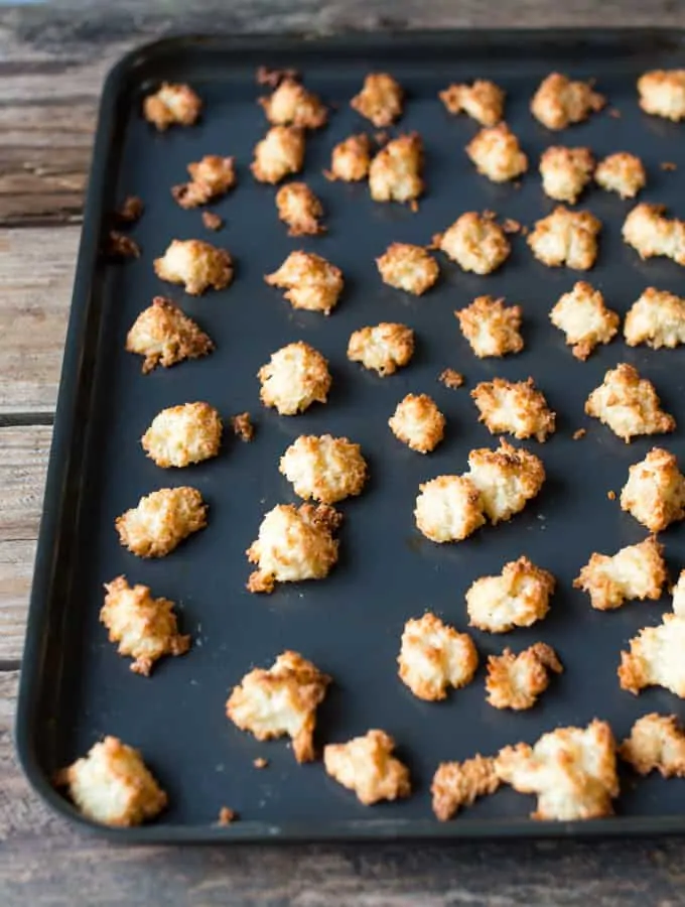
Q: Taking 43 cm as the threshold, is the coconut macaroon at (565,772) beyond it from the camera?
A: Yep.
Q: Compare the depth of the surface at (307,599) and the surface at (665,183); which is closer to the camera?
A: surface at (307,599)
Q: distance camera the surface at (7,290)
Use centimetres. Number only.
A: 88.1
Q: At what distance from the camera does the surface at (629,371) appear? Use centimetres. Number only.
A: 82.0
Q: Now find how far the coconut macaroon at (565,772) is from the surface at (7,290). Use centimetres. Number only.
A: 36.3
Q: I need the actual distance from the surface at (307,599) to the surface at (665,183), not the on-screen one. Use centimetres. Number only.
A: 29.4
